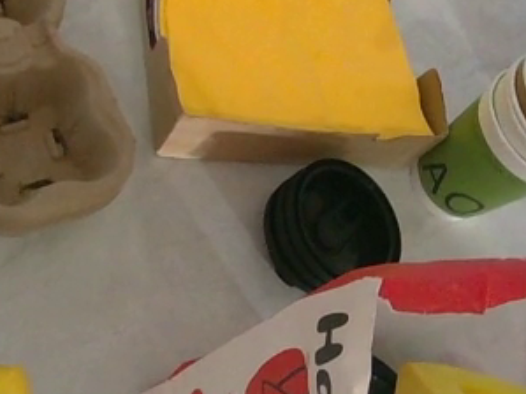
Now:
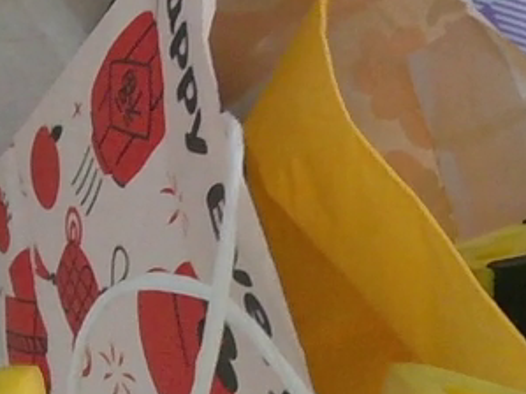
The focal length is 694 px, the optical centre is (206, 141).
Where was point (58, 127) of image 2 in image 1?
out of view
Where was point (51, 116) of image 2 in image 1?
[207, 386]
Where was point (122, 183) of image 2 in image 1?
out of view
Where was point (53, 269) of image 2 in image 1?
out of view
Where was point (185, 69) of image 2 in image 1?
out of view
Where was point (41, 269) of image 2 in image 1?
out of view
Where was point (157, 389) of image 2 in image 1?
out of view
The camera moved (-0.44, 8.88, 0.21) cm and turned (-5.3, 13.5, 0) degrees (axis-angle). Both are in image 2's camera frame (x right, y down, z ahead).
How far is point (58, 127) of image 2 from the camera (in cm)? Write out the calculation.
In image 1: out of view, so can't triangulate
Estimated depth ≈ 28.7 cm
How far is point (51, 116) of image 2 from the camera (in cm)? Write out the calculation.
In image 1: (207, 386)
Lens distortion: small
Without the rotation = (207, 386) rotated by (5.3, -13.5, 0) degrees = (43, 321)
Disparity in y = 321 - 116 = 205 px
Pixels from centre = 321 - 141 = 180 px
Depth = (focal length × move down - pixels from centre × move ahead) / disparity = (694 × 8.88 - 180 × 0.21) / 205 = (6162.72 - 37.8) / 205 = 6124.92 / 205 = 29.9 cm
